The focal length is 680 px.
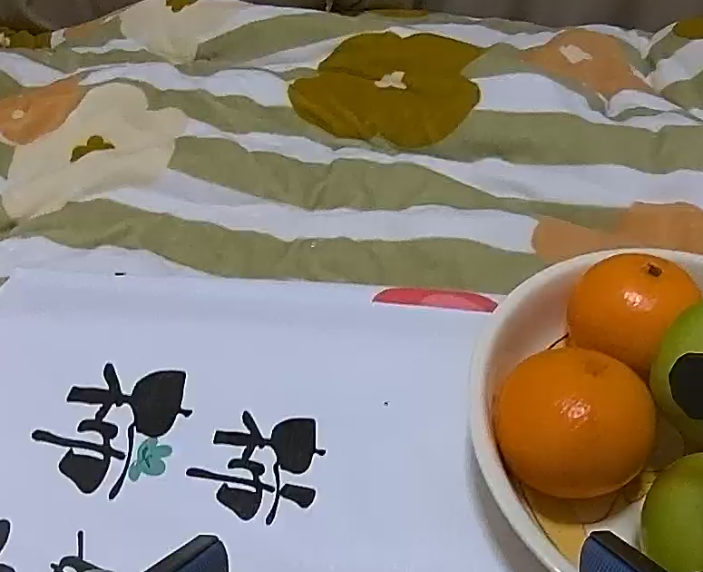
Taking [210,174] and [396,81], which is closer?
[210,174]

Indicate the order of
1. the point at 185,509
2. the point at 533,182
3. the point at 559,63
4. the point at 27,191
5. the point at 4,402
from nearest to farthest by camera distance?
the point at 185,509
the point at 4,402
the point at 533,182
the point at 27,191
the point at 559,63

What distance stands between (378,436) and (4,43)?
1329 mm

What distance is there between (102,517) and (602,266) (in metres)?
0.225

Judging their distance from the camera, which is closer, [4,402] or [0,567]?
[0,567]

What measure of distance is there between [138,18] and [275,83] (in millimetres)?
462

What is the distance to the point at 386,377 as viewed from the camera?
289 millimetres

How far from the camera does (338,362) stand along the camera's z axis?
29.7cm

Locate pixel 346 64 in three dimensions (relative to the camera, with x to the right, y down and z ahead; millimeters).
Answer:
(-10, -317, 933)

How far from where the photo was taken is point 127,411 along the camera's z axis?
279mm

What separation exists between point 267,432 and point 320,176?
20.54 inches

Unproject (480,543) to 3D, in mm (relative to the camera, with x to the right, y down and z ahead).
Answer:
(45, 91, 225)

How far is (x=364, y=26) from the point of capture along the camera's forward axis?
0.991 meters

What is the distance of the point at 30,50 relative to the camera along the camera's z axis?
1.187m

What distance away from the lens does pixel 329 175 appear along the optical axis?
2.489ft

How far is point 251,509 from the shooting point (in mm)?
241

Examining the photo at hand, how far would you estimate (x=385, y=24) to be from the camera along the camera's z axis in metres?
1.005
